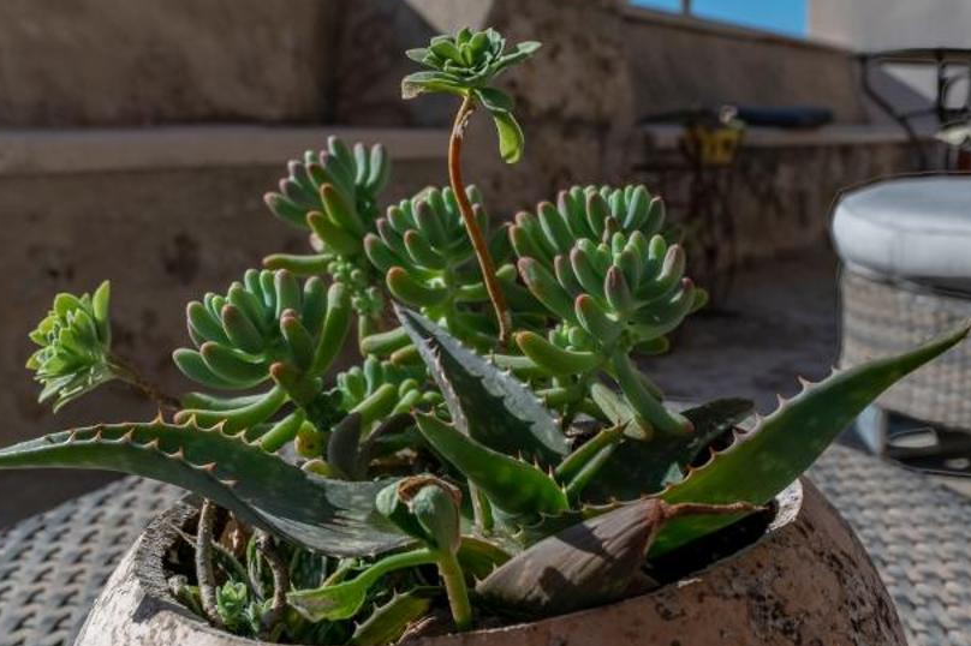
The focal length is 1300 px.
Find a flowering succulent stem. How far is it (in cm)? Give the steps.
Pixel: (475, 214)
Opposite edges: (463, 94), (504, 344)
Size in pixels = sqrt((504 - 463)^2 + (344 - 94)^2) = 253 px
Actual size ≈ 7.2 cm
Depth = focal length * actual size / size in pixels = 1300 * 7.2 / 253 = 37.0 cm
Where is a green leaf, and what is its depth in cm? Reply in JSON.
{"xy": [220, 480], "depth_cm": 29.5}
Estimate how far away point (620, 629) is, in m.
0.28
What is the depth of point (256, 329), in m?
0.35
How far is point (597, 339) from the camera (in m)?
0.33
